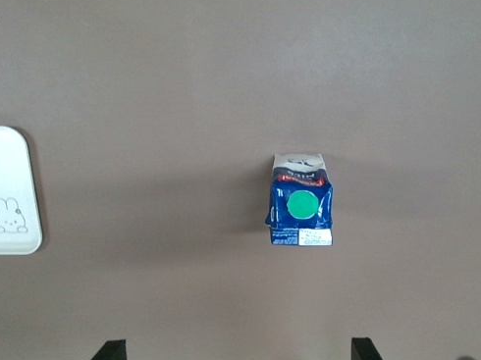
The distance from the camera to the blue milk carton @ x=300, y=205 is 42.9 cm.
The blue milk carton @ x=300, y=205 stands 20.0 cm high.
